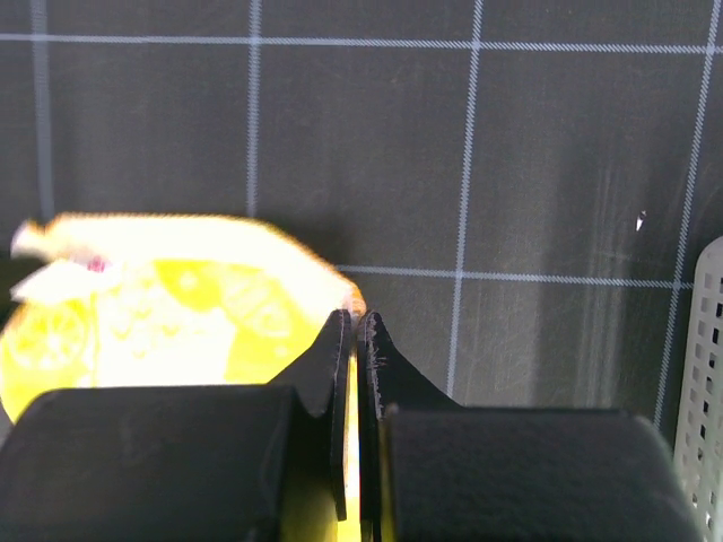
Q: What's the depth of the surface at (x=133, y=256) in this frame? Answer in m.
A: 0.218m
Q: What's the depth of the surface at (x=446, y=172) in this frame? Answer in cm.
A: 21.2cm
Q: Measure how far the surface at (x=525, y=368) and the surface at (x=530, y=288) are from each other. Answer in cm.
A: 4.1cm
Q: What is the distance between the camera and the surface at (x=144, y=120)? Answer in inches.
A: 8.6in
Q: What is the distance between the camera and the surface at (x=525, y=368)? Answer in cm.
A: 22.1cm
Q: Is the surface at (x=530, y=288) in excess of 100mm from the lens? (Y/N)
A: Y
